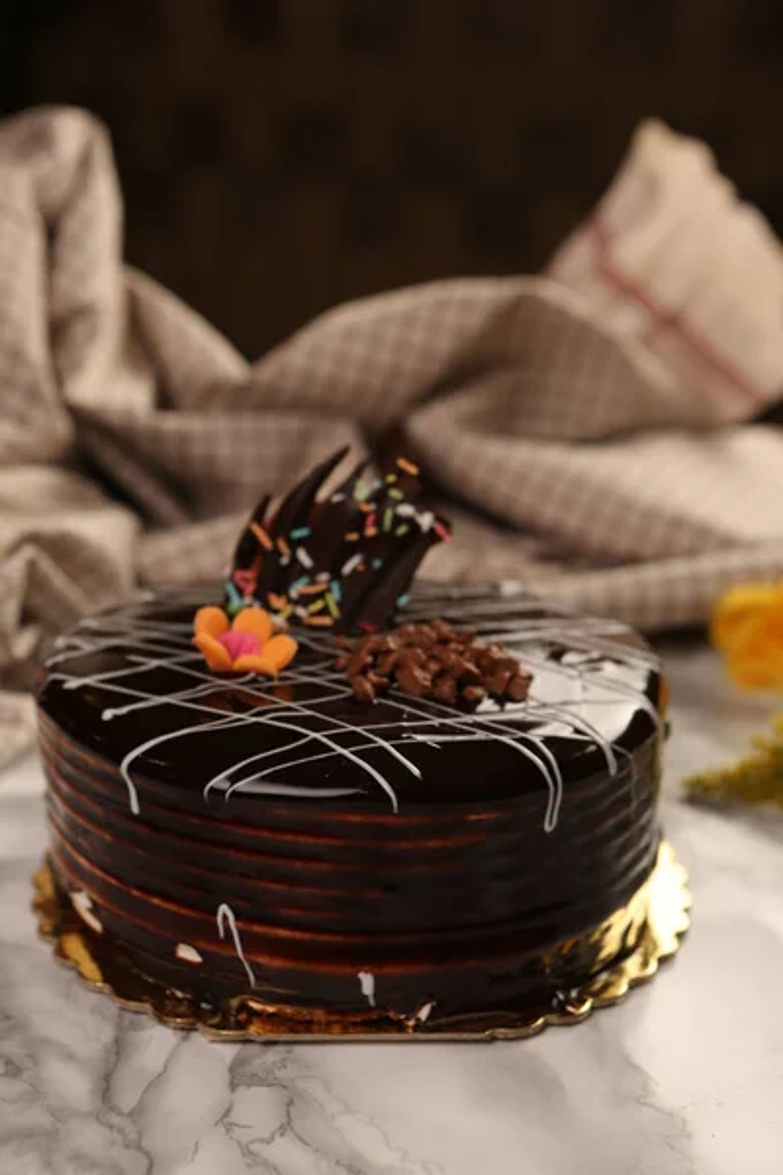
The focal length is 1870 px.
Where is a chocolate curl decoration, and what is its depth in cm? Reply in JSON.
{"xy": [337, 549], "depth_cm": 67.8}
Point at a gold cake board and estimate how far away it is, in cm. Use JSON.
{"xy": [363, 1025], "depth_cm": 56.5}
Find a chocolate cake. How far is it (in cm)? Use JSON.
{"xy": [351, 780], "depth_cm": 55.5}
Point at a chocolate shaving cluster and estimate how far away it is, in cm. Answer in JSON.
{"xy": [431, 666], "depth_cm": 61.5}
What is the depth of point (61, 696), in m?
0.615
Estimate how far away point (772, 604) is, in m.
0.828
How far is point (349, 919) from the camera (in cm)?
56.2
